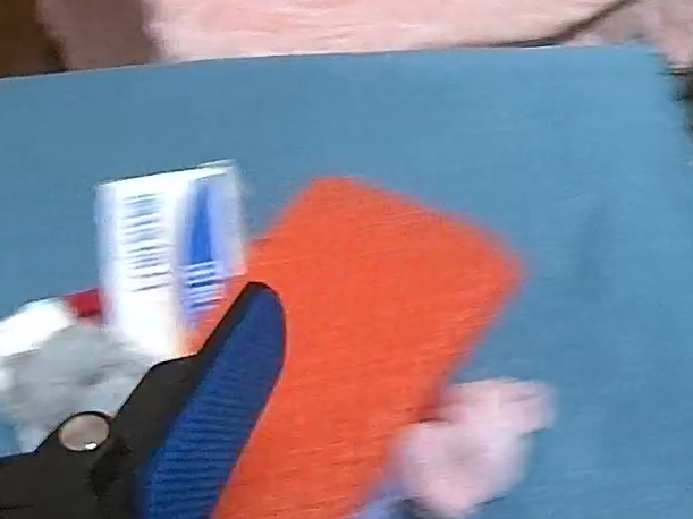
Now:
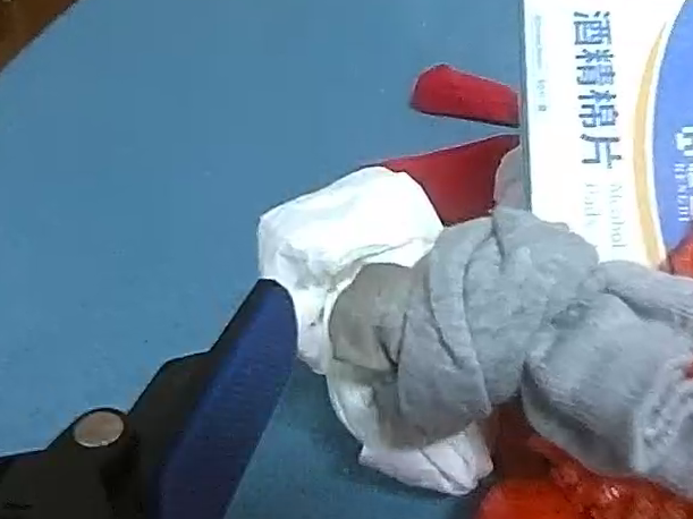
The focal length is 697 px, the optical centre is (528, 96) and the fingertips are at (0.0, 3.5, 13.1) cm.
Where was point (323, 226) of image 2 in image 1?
[3, 336]
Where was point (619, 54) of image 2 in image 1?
[165, 219]
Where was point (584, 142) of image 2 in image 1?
[138, 278]
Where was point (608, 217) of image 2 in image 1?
[154, 323]
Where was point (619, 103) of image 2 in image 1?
[165, 250]
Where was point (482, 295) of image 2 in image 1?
[52, 368]
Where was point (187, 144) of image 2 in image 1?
out of view
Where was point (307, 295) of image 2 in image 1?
out of view
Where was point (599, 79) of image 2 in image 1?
[150, 237]
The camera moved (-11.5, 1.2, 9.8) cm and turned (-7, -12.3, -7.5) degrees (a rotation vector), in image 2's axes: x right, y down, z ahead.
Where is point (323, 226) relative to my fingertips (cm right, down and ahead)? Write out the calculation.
Match in image 1: (3, 336)
Lens distortion: too large to triangulate
Estimated depth ~ 16.0 cm
Right of the camera ~ -4.9 cm
Down from the camera ~ 3.1 cm
Offset = (right, down, depth) - fingertips = (-4.9, 3.1, 16.0) - (0.0, 3.5, 13.1) = (-4.9, -0.4, 2.9) cm
Would closing now pinch that exact spot? no
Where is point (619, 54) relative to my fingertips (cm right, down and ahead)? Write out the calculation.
Match in image 1: (165, 219)
Lens distortion: too large to triangulate
Estimated depth ~ 17.1 cm
Right of the camera = (x - centre x) * depth / focal length = (619 - 528) * 17.1 / 697 = 2.2 cm
Down from the camera = (y - centre y) * depth / focal length = (54 - 96) * 17.1 / 697 = -1.0 cm
Offset = (right, down, depth) - fingertips = (2.2, -1.0, 17.1) - (0.0, 3.5, 13.1) = (2.2, -4.5, 4.0) cm
Would closing now pinch that exact spot? no
